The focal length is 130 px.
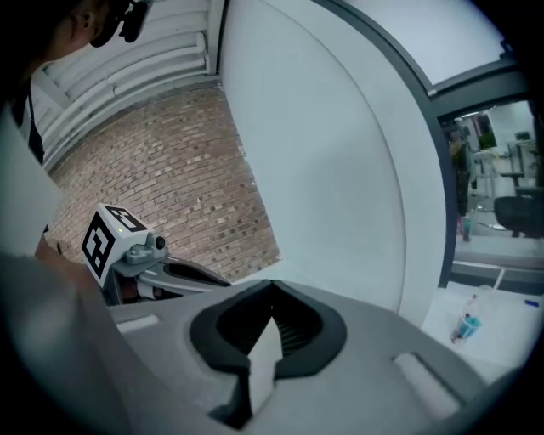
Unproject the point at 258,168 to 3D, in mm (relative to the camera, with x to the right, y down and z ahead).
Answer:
(-119, -384, 993)

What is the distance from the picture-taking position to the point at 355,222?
14.52 inches

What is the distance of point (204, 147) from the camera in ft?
3.298

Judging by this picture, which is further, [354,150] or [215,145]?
[215,145]

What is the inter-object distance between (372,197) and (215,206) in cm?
107.4

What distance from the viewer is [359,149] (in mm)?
273

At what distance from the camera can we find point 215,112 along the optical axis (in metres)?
1.028

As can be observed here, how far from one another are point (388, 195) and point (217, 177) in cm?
115.4

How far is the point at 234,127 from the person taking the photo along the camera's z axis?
1096 mm

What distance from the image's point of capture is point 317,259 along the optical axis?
0.660 metres

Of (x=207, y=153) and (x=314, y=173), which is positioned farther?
(x=207, y=153)

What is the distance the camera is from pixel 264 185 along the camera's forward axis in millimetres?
998

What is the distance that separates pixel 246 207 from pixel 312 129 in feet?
2.856

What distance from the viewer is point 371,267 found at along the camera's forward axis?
35.2 cm

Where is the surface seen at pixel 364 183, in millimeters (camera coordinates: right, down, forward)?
(246, -88, 301)

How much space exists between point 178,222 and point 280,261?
3.291 feet

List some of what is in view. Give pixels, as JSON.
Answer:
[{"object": "plain white scrap", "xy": [264, 361]}]

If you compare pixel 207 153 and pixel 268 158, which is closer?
pixel 268 158
